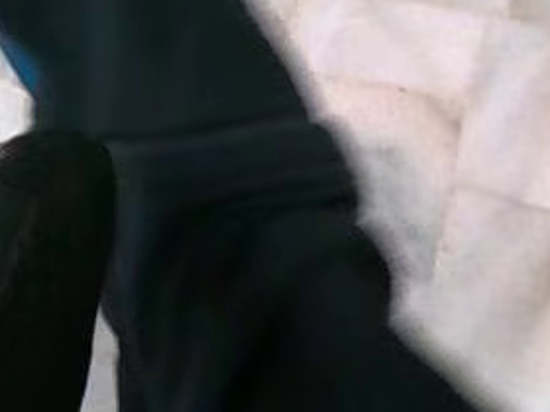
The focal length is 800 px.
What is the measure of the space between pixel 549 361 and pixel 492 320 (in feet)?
0.248

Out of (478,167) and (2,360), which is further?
(478,167)

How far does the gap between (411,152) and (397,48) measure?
14.8 cm

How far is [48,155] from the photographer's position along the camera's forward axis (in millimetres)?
84

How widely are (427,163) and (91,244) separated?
0.890 meters

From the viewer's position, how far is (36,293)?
0.231 feet

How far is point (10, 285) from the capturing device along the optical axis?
0.066m

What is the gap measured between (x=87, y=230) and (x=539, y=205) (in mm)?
905

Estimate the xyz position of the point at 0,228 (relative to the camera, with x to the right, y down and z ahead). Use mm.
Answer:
(-23, 2, 70)

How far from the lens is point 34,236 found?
72mm

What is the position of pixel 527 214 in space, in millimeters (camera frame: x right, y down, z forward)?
(301, 10, 923)

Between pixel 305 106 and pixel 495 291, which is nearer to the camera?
pixel 305 106

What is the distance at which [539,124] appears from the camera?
3.157ft

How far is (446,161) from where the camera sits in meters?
0.951

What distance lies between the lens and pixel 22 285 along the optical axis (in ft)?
0.223

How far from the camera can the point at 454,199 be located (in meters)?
0.934
